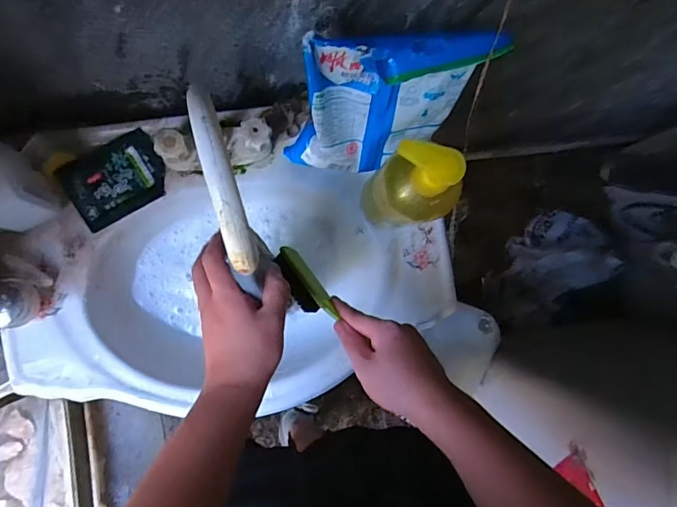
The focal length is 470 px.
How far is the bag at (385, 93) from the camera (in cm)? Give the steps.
Edges: (302, 47), (513, 47)
Physical size across the line of sight ≈ 24.6 cm
Size in pixels = 513 - 302 = 211 px
Depth = focal length * physical size / size in pixels = 470 * 24.6 / 211 = 54.8 cm
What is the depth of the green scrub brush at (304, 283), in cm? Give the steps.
Edges: (282, 246), (336, 320)
Physical size across the line of sight ≈ 11.0 cm
Size in pixels = sqrt((336 - 282)^2 + (320 - 246)^2) = 92 px
Depth = focal length * physical size / size in pixels = 470 * 11.0 / 92 = 56.2 cm
